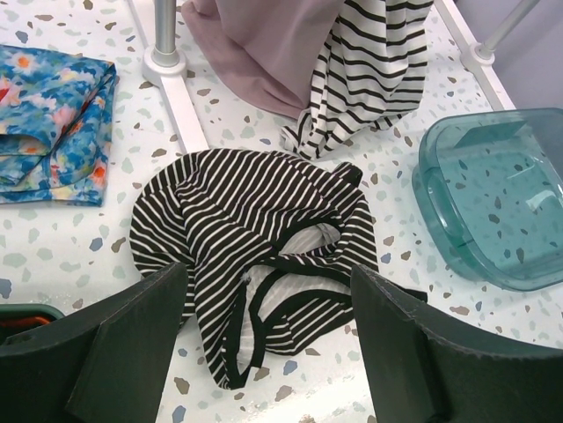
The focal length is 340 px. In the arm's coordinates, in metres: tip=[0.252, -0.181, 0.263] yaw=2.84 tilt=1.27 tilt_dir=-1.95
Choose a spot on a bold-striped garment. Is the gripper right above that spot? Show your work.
Bold-striped garment: pixel (268, 229)
Where the gripper would land: (228, 319)
Gap right in the picture ≈ 0.038 m
Gap up in the picture ≈ 0.093 m
Picture right, in the arm's axes = (cos(yaw), sin(yaw)) = (cos(2.84), sin(2.84)) = (-0.955, 0.297)
Picture up, in the arm's axes = (-sin(yaw), cos(yaw)) = (-0.297, -0.955)
Move = gap right × picture right + gap up × picture up = 0.038 × (-0.955, 0.297) + 0.093 × (-0.297, -0.955) = (-0.064, -0.078) m
Target = tip + move = (0.252, -0.181) + (-0.064, -0.078) = (0.188, -0.259) m
Length of the move = √((-0.064)² + (-0.078)²) = 0.101 m
Lined up (within 0.02 m)? 0.101 ≥ 0.02, so no
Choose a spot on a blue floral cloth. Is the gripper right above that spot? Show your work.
Blue floral cloth: pixel (55, 94)
Where the gripper would land: (228, 319)
Gap right in the picture ≈ -0.197 m
Gap up in the picture ≈ 0.231 m
Picture right, in the arm's axes = (cos(yaw), sin(yaw)) = (cos(2.84), sin(2.84)) = (-0.955, 0.297)
Picture up, in the arm's axes = (-sin(yaw), cos(yaw)) = (-0.297, -0.955)
Move = gap right × picture right + gap up × picture up = -0.197 × (-0.955, 0.297) + 0.231 × (-0.297, -0.955) = (0.120, -0.279) m
Target = tip + move = (0.252, -0.181) + (0.120, -0.279) = (0.372, -0.460) m
Length of the move = √(0.120² + (-0.279)²) = 0.304 m
Lined up (within 0.02 m)? 0.304 ≥ 0.02, so no
